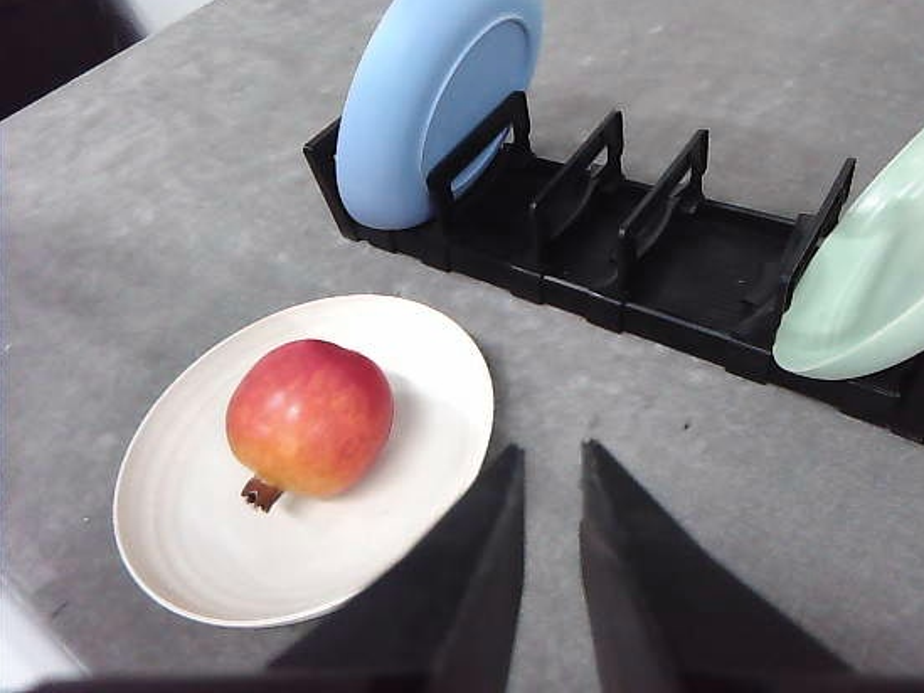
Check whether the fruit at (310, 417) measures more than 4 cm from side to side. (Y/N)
Y.
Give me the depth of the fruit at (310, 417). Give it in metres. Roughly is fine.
0.36 m.
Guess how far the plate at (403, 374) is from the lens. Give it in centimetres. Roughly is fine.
45 cm.
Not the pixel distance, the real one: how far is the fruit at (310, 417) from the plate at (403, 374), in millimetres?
91 mm.
